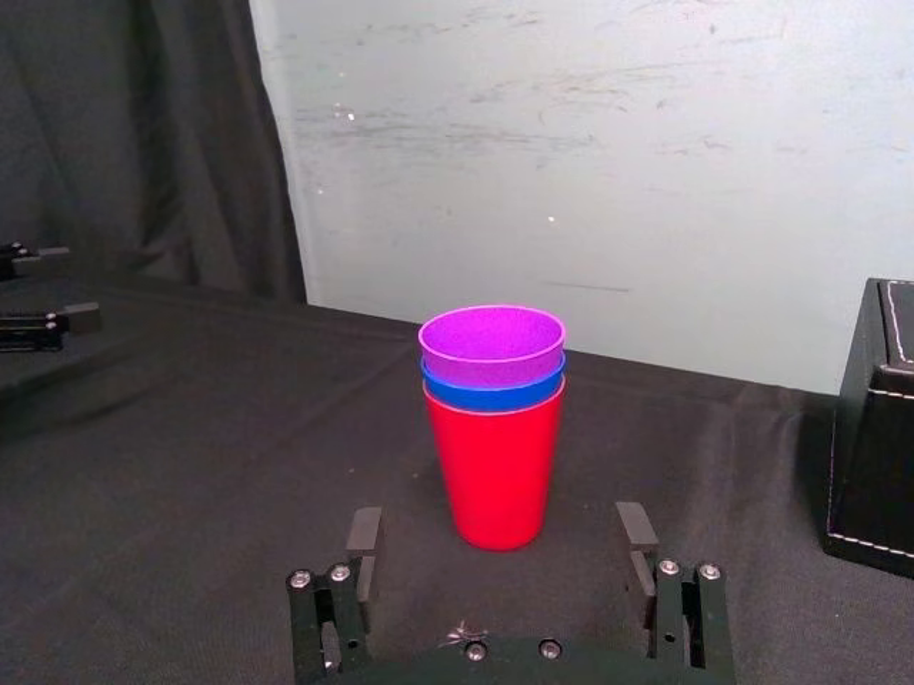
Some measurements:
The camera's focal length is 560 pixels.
1. Along its longest axis, how long is the cups at <499, 543>? Tell me briefly.
Physically, the cups at <499, 543> is about 4.6 inches in length.
2. How wide is the cups at <499, 543> from the gripper's point of view? Tell me briefly.
The span of the cups at <499, 543> from edge to edge is 2.1 inches.
3. Please report the distance between the lens and the red cup at <499, 463>. Tell me briefly.
The depth of the red cup at <499, 463> is 9.4 inches.
4. Tell me how far into the scene the cups at <499, 543> sits, measured from the camera. Tell me briefly.
The cups at <499, 543> appears at a camera distance of 10.4 inches.
